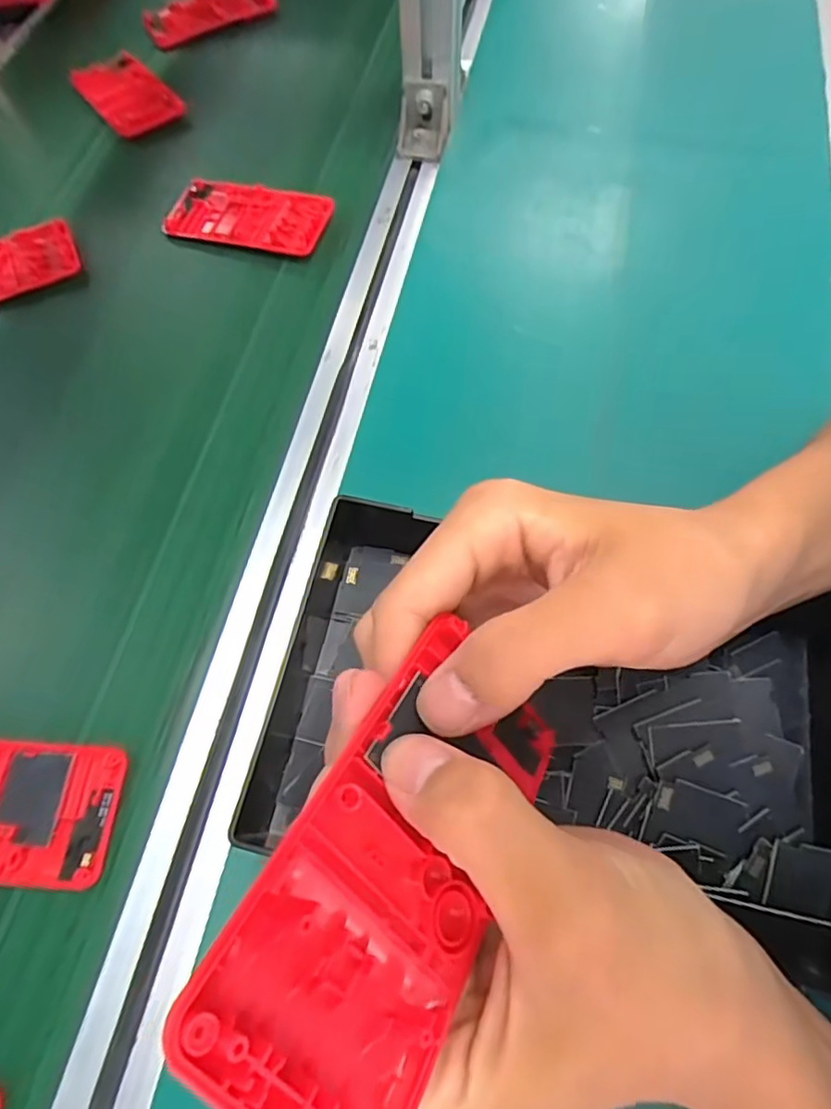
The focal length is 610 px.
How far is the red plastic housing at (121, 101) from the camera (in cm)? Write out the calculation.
Edge pixels: (71, 71), (185, 115)
Physical span ≈ 10.6 cm
Span in pixels = √((185 - 71)² + (115 - 71)²) = 122 px
Distance = focal length · physical span / span in pixels = 610 · 10.6 / 122 = 53.0 cm
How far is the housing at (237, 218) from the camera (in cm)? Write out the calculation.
Edge pixels: (172, 205), (325, 230)
Physical span ≈ 11.7 cm
Span in pixels = √((325 - 172)² + (230 - 205)²) = 155 px
Distance = focal length · physical span / span in pixels = 610 · 11.7 / 155 = 46.0 cm
